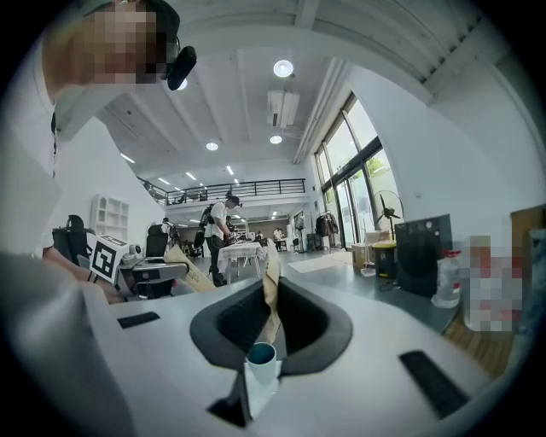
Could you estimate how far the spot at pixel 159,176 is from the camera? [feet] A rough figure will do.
Its depth is about 20 feet.
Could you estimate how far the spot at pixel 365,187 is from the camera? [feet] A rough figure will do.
Its depth is about 9 feet.
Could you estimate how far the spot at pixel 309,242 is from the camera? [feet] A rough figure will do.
Its depth is about 17 feet.
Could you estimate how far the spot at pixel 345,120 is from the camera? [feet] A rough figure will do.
Its depth is about 10 feet.
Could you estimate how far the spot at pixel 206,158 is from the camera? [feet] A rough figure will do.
Its depth is about 21 feet.
